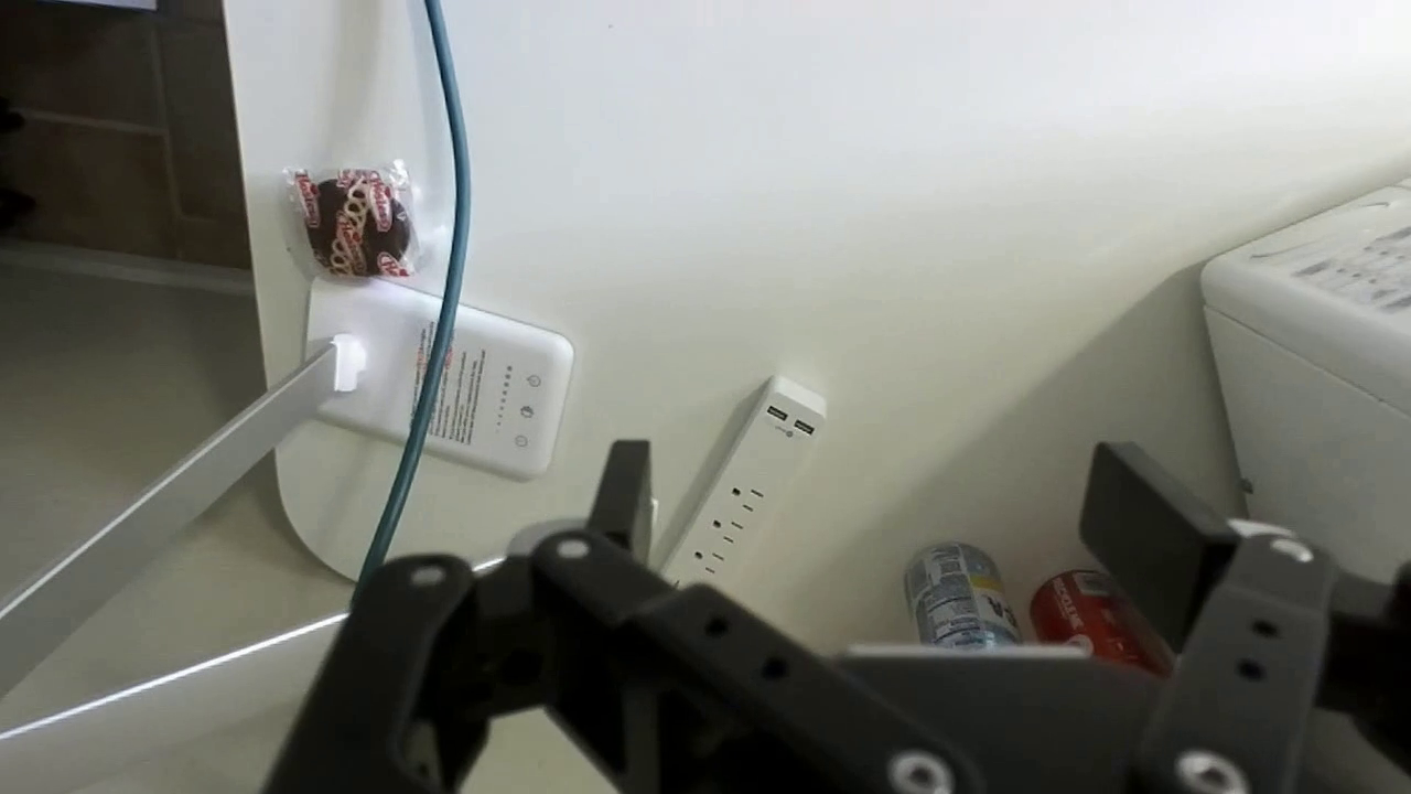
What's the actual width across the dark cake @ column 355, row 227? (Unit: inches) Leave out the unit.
2.7

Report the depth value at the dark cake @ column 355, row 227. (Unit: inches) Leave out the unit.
19.9

